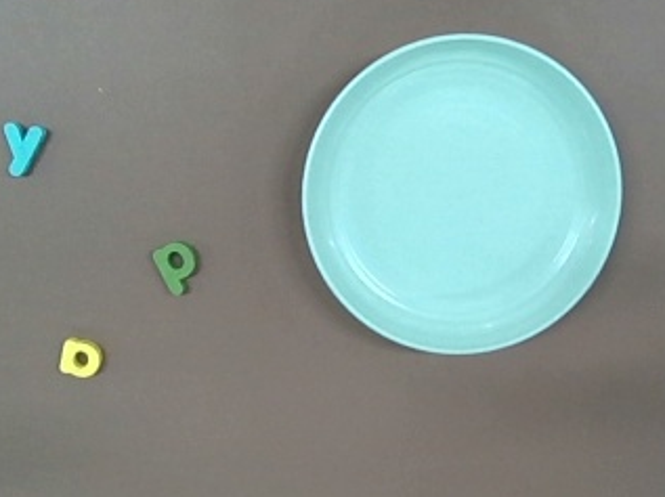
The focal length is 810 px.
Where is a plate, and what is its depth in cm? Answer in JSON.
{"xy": [462, 189], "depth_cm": 52.2}
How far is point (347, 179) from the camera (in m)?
0.516
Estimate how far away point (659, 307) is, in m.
0.550
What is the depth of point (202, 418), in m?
0.561
